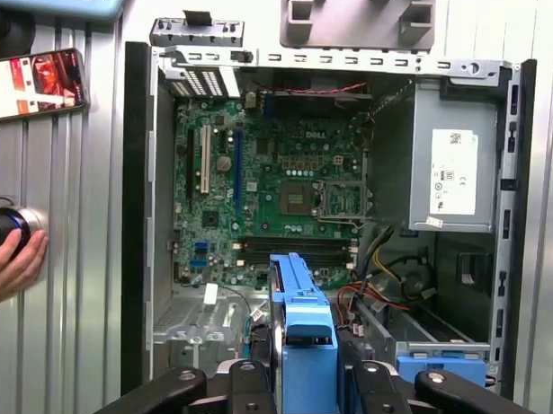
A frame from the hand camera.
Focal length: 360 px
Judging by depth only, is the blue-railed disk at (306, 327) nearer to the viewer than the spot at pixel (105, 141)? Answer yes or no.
Yes.

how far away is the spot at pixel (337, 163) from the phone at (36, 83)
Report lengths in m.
0.402 meters.

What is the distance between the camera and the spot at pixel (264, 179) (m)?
0.461 meters.

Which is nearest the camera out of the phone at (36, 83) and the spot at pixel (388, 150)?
The spot at pixel (388, 150).

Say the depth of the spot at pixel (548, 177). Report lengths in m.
0.490 meters.

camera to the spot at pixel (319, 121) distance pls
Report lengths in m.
0.460 meters.

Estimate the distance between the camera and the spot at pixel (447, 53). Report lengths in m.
0.483 meters.

